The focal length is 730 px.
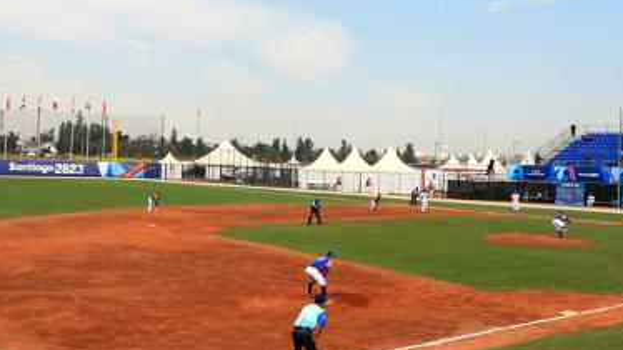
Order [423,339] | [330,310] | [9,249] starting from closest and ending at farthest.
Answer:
[423,339]
[330,310]
[9,249]

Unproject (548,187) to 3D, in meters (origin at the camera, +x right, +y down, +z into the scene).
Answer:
(23.65, 1.31, 71.24)

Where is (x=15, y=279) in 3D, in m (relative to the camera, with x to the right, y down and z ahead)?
(-9.18, 3.17, 25.19)

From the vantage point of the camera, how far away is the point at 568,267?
94.2 ft

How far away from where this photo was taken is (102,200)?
6124 centimetres

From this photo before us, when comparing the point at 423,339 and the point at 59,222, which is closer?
the point at 423,339

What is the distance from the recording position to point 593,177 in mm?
67171

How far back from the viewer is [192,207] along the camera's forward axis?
56.4 meters

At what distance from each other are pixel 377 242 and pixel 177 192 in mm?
42847

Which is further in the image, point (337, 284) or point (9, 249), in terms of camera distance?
point (9, 249)

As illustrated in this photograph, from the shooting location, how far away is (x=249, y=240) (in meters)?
36.1

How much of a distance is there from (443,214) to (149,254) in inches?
1141

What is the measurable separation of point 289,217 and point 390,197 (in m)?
31.8

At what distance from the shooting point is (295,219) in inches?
1917

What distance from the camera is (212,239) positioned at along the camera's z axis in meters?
36.5

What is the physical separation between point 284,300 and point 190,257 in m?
8.96

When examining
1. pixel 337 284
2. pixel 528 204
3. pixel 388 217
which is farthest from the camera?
pixel 528 204

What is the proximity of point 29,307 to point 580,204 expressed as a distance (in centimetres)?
5668

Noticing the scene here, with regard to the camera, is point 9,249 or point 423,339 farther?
point 9,249

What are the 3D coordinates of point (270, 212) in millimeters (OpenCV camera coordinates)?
(-2699, 2557, 53843)

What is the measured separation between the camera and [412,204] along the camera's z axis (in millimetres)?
66118

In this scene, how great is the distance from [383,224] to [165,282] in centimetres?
2301

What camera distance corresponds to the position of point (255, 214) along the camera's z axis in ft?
171
